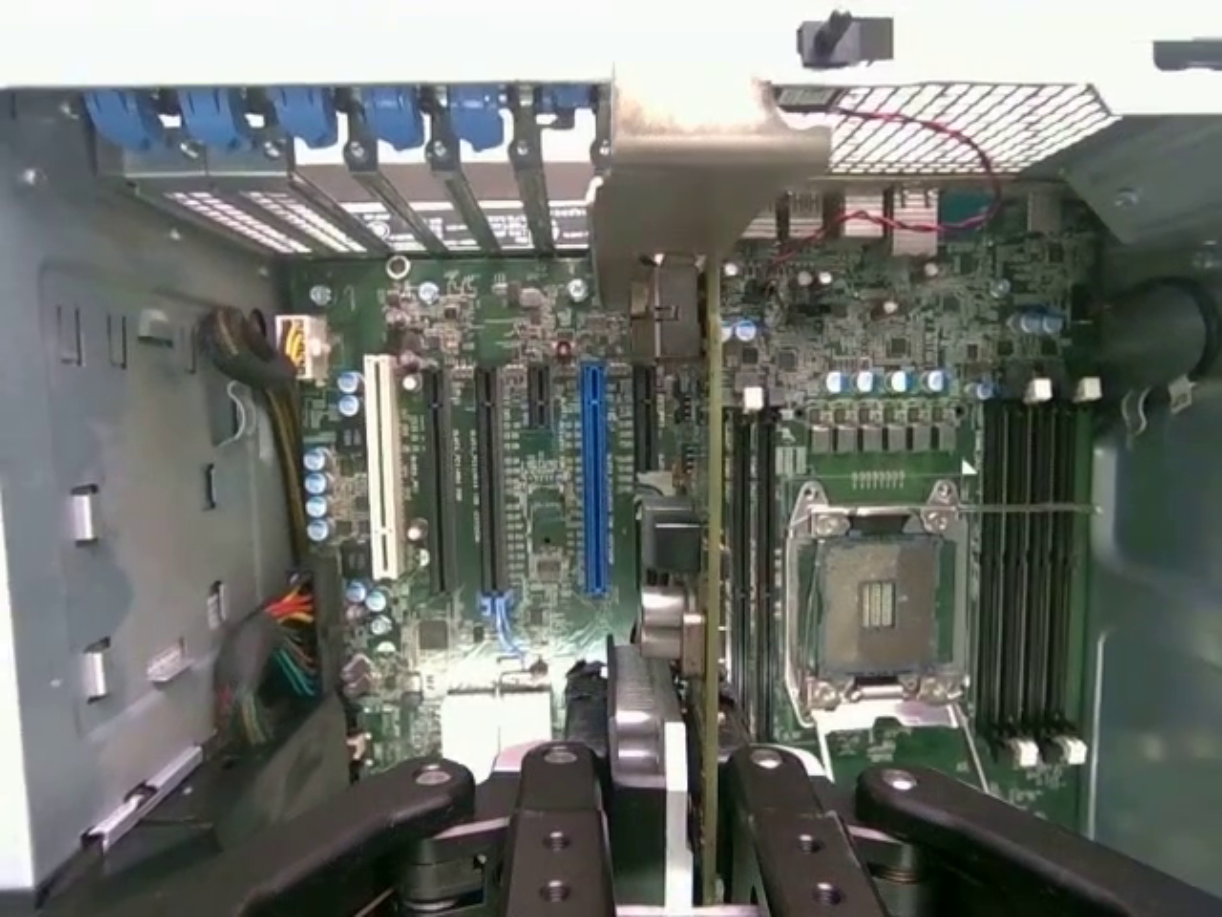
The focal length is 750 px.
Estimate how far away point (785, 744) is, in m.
0.310
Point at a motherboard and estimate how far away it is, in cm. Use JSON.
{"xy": [493, 434], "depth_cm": 29.2}
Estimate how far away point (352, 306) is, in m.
0.293
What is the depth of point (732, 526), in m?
0.303
